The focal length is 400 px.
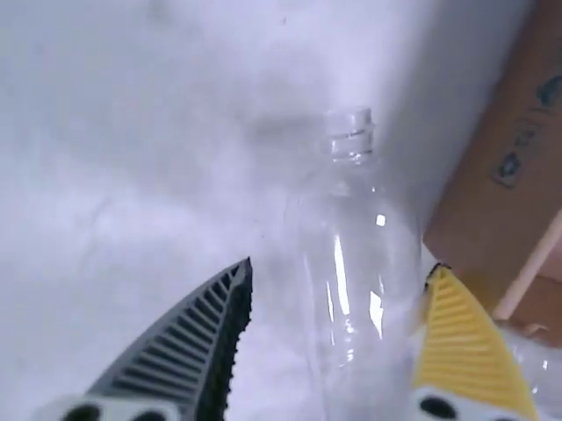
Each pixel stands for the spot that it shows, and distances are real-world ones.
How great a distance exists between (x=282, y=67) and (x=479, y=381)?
0.343 ft

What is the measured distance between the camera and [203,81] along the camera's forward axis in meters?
0.132

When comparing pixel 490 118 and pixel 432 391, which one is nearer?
pixel 432 391

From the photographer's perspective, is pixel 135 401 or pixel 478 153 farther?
pixel 478 153

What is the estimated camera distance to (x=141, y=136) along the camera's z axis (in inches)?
5.39

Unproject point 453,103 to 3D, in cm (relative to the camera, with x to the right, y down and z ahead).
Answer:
(5.9, -3.8, 13.7)

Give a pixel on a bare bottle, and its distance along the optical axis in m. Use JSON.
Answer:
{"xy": [351, 211], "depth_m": 0.149}

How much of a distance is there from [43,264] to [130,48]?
8.7cm

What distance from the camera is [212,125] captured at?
0.136m

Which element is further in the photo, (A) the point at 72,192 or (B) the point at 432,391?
(A) the point at 72,192

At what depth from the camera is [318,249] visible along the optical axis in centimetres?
15.3

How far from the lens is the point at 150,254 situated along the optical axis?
0.152 metres

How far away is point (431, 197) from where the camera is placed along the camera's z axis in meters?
0.148

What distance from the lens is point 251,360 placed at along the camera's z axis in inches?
6.68

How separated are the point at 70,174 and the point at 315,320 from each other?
0.108 metres

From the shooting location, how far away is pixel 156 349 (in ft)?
0.298

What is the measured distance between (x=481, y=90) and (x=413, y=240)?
0.058 meters

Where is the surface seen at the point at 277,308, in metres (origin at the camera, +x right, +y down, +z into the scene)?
(-0.002, 0.039, 0.162)
